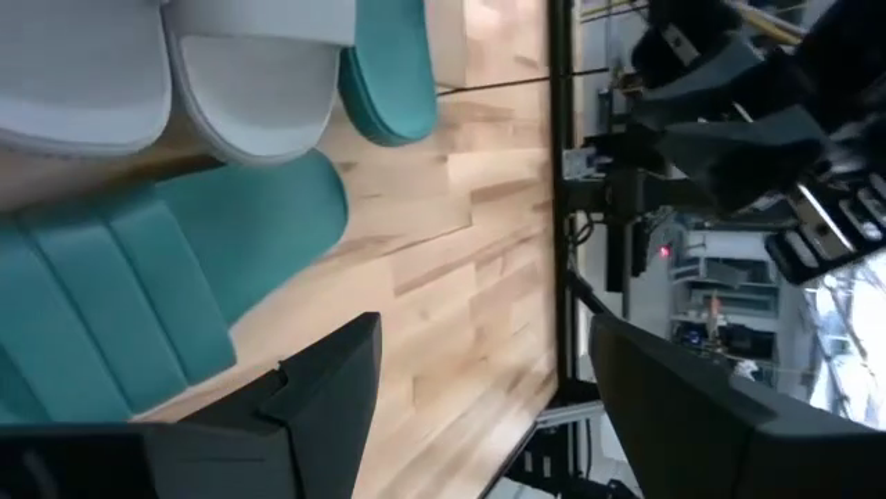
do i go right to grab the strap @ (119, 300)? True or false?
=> false
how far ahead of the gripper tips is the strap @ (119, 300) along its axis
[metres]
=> 0.08
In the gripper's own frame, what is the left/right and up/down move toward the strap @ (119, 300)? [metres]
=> left by 0.16 and down by 0.03
